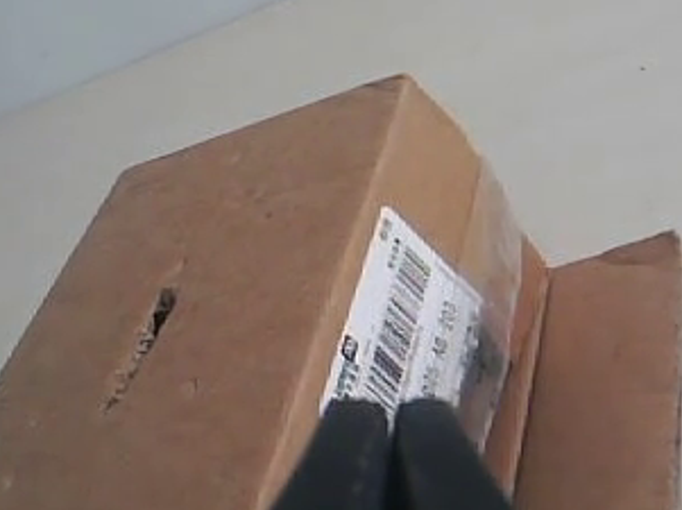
(1) Measure the straight-line distance from the spot at (96, 372) to the box near (207, 397).
1) 1.2 inches
2) 2.2 inches
Solution: 2) 2.2 inches
(2) Depth estimate for the white barcode label near (404, 313), please.
1) 1.7 inches
2) 12.2 inches
3) 6.3 inches
4) 3.2 inches
Solution: 2) 12.2 inches
(3) Give the 3D distance separating the spot at (529, 502) and the white barcode label near (404, 313).
1) 2.9 inches
2) 1.5 inches
Solution: 1) 2.9 inches
(4) Quick one: the box near (207, 397) or the spot at (590, 191), which is farther out from the camera?
1) the box near (207, 397)
2) the spot at (590, 191)
Solution: 2) the spot at (590, 191)
(5) If I'm looking through this camera, how far away is the spot at (529, 502)?
1) 19.5 inches
2) 13.3 inches
3) 6.2 inches
4) 9.0 inches
Solution: 2) 13.3 inches
(6) Let me check the distance from the spot at (590, 191) to the spot at (21, 474).
1) 17.8 inches
2) 9.2 inches
Solution: 2) 9.2 inches
(7) How far is the spot at (649, 375) away from the spot at (109, 125)?
1) 43.4 inches
2) 20.2 inches
3) 9.4 inches
4) 93.2 inches
Solution: 2) 20.2 inches
